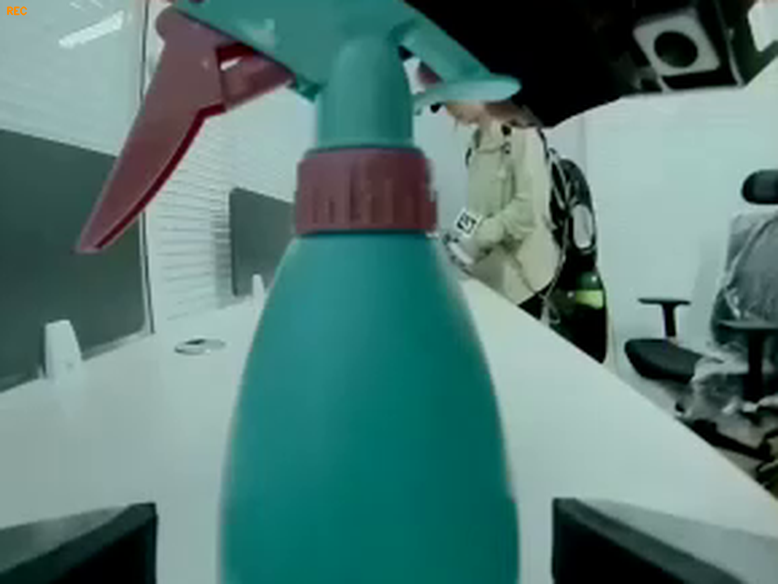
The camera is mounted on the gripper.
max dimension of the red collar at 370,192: 3.1cm.
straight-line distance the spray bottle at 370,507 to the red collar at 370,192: 6.6cm.
